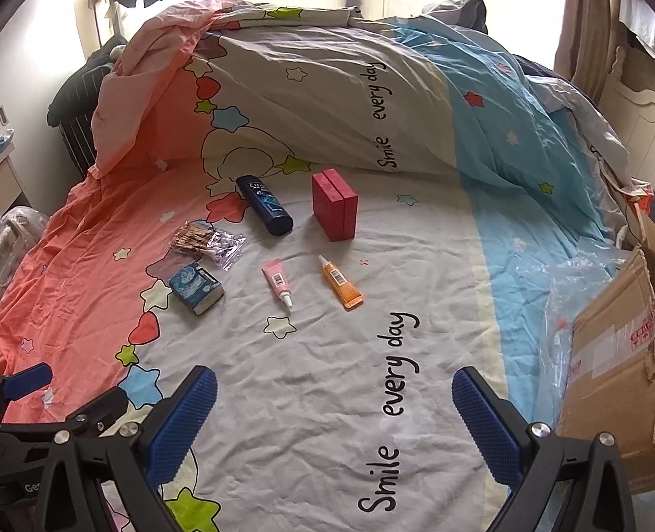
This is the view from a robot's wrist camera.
Please report the distance between the lens and point column 321, row 459.
That's 20.5 cm.
Tell me how far into the scene point column 115, row 178 sits, measured from the camera.
That's 46.2 cm.
please estimate depth for point column 336, row 235
That's 36.3 cm.
Which sits further from the lens, point column 193, row 358 or point column 196, row 79?
Farther: point column 196, row 79
please estimate depth for point column 342, row 240
37.2 cm.
Between point column 342, row 240 and point column 115, row 178, how far is it?
I'd say 51.8 cm.
Could you work out the distance between point column 193, row 358 and point column 286, row 239?
~19.4 cm
